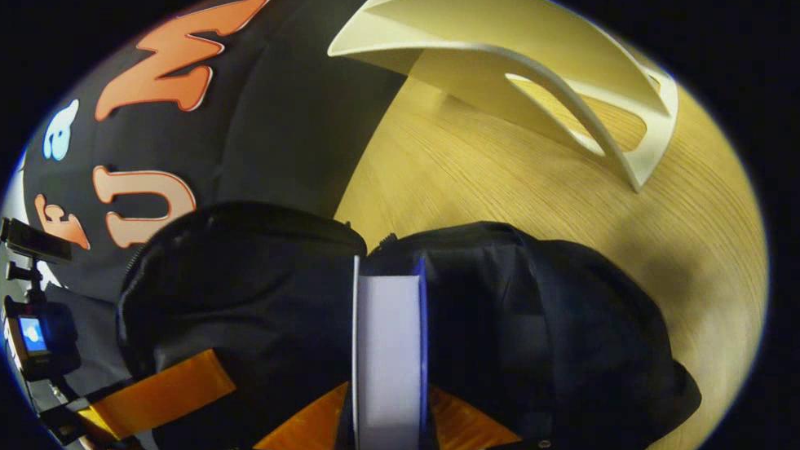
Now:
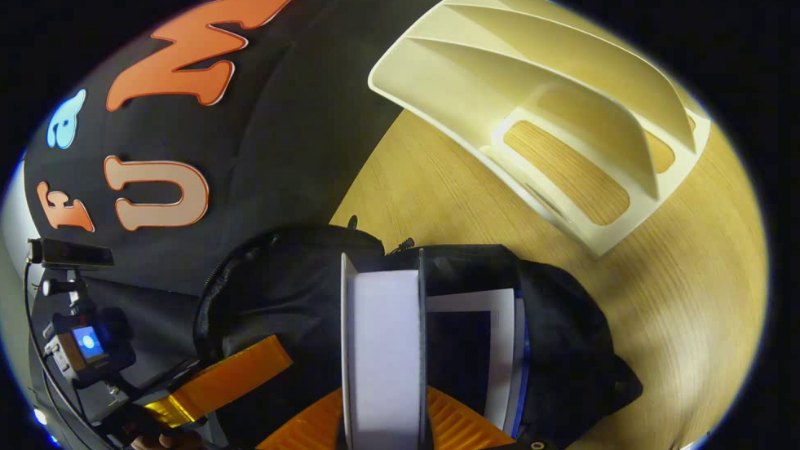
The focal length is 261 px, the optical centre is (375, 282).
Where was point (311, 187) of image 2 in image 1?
[300, 194]
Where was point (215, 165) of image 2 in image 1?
[200, 173]
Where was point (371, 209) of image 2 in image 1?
[364, 211]
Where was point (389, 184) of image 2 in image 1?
[377, 180]
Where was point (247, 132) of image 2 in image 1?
[232, 139]
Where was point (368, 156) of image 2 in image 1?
[355, 158]
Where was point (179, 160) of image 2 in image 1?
[164, 169]
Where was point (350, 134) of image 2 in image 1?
[335, 136]
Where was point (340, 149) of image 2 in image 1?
[326, 153]
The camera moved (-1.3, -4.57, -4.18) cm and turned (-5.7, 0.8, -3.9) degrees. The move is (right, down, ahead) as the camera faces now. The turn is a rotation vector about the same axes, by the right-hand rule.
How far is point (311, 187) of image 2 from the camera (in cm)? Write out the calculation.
In image 1: (300, 194)
Lens distortion: too large to triangulate
Estimated depth ≈ 62.8 cm
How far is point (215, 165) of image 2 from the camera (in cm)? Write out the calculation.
In image 1: (200, 173)
Lens distortion: too large to triangulate
Estimated depth ≈ 46.2 cm
